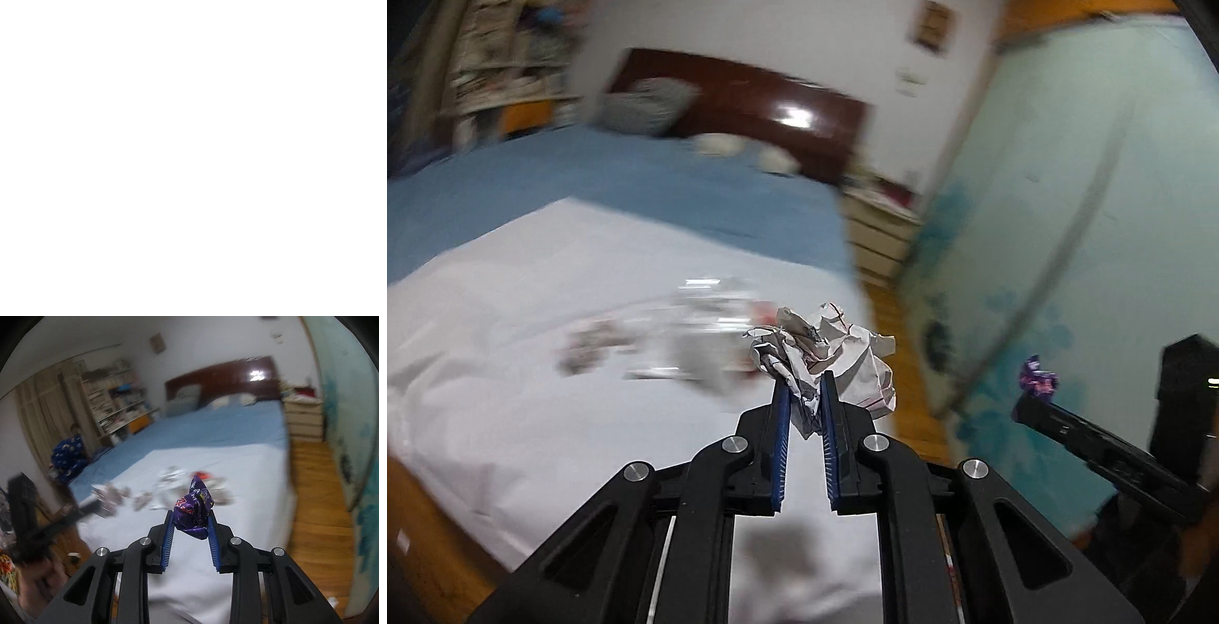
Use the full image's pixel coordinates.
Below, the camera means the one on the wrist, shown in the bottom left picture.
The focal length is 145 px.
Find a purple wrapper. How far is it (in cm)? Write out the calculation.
Pixel: (193, 506)
Edge pixels: (176, 503), (211, 510)
Size in pixels = sqrt((211 - 176)^2 + (510 - 503)^2) = 36 px
Physical size ≈ 3.1 cm
Depth = focal length * physical size / size in pixels = 145 * 3.1 / 36 = 12.5 cm
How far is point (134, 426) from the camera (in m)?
2.296
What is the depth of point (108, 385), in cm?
200.1
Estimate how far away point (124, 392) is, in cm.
224.4
